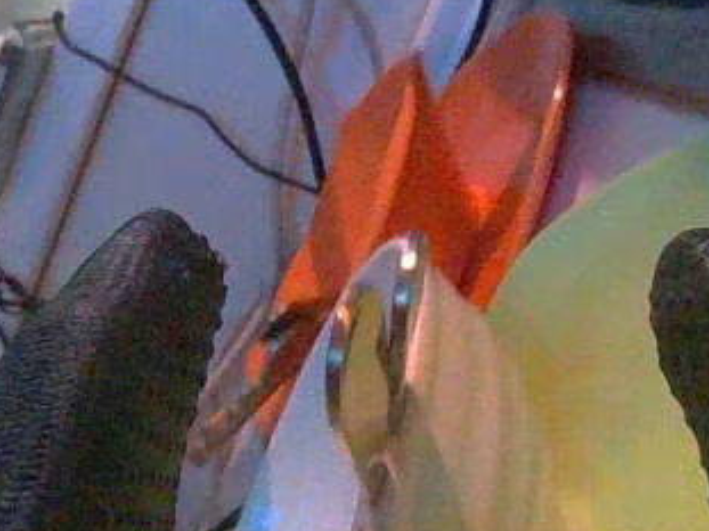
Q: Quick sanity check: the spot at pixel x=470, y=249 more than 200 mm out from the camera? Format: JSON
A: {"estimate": true}
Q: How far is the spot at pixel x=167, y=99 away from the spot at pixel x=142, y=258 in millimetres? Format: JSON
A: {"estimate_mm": 469}
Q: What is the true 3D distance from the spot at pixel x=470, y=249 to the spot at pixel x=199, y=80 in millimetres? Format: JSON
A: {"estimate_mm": 229}
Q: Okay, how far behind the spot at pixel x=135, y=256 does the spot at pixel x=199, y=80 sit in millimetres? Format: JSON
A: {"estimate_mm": 451}
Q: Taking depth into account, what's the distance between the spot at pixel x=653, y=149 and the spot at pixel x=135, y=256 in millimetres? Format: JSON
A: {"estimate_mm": 221}
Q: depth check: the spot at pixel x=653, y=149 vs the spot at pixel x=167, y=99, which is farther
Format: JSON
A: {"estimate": "spot at pixel x=167, y=99"}
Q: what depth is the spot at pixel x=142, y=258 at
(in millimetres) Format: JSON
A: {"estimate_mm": 88}
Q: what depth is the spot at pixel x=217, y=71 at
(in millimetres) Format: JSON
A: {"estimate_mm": 538}
